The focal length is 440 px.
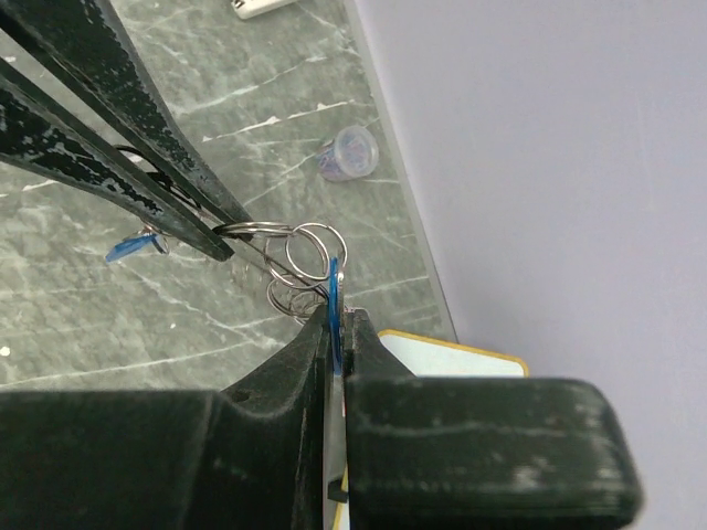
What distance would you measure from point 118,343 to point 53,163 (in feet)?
1.214

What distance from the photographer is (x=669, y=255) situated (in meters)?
0.438

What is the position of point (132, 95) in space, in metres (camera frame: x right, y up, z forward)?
(-0.046, 0.033, 0.086)

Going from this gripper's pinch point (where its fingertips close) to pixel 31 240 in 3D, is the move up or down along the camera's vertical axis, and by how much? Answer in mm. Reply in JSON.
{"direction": "up", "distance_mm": 35}

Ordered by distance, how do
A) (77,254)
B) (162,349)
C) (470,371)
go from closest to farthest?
(77,254) < (162,349) < (470,371)

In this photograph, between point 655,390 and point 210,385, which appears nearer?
point 210,385

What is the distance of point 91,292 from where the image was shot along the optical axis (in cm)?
38.7

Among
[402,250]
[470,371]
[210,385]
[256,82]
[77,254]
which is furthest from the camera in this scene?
[402,250]

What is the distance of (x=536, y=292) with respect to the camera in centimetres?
57.6

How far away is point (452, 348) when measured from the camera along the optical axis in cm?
56.9

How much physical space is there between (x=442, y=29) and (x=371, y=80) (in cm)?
11.8

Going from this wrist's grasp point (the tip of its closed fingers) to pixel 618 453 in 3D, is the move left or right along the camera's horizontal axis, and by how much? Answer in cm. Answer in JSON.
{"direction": "right", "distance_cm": 2.2}

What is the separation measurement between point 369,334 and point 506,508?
8.4 cm

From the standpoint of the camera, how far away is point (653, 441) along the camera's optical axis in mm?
529

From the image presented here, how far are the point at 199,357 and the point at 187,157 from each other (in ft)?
1.279

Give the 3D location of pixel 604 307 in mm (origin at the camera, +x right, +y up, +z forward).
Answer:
(289, -54, 513)

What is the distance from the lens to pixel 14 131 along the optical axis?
78 mm

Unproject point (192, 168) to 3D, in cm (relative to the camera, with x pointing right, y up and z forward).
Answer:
(-4.1, 2.3, 10.4)

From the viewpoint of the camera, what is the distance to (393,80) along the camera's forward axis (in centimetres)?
60.1

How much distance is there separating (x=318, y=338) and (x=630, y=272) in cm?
47.6

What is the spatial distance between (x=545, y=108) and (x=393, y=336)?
0.322m

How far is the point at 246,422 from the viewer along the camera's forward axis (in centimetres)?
3.7

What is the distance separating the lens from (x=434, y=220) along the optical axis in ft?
2.155

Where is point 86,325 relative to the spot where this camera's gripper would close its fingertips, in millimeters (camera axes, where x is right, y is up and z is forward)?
(-243, -40, 236)

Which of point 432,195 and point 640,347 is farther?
point 432,195

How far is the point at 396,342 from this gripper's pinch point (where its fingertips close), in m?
0.426

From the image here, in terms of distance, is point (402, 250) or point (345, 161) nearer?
point (345, 161)
